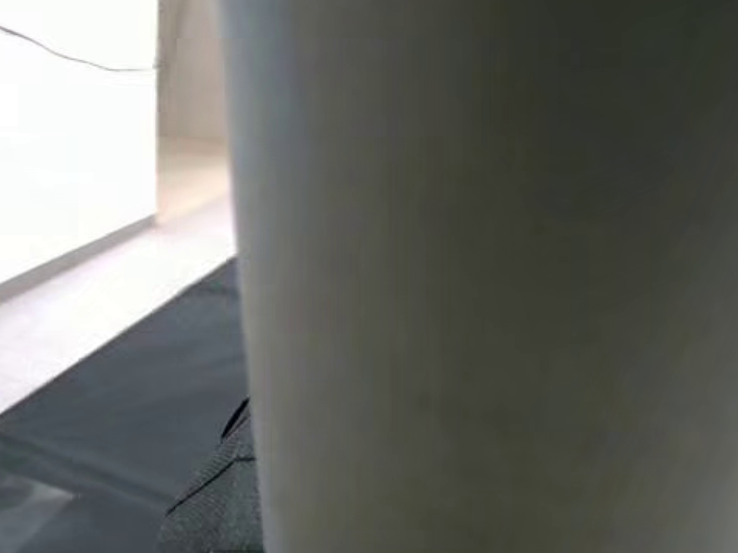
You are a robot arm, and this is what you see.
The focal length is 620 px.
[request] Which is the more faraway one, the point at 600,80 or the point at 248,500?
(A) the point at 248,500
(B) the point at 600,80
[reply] A
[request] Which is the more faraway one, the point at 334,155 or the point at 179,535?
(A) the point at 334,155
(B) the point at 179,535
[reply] B
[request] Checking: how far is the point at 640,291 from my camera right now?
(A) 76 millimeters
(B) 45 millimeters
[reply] B
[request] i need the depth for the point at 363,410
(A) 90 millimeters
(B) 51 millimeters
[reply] B
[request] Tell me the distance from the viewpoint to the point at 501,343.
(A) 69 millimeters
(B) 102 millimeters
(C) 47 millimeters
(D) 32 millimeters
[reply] C
